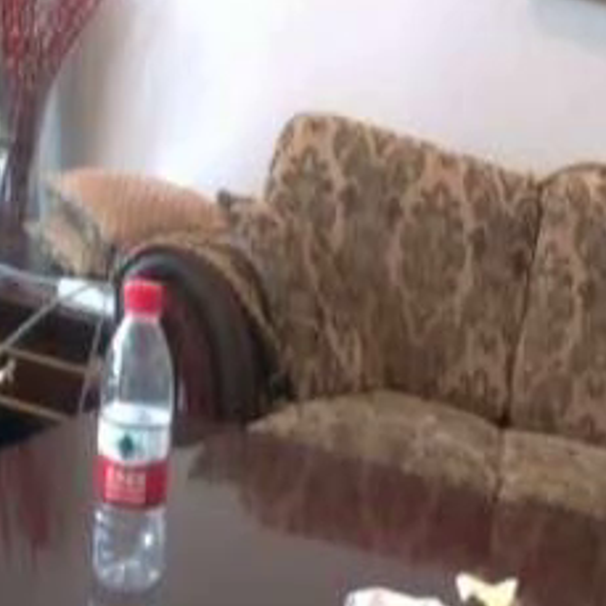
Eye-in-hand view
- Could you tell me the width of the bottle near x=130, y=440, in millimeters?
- Roughly 63 mm.
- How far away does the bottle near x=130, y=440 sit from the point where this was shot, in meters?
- Depth: 0.75 m.
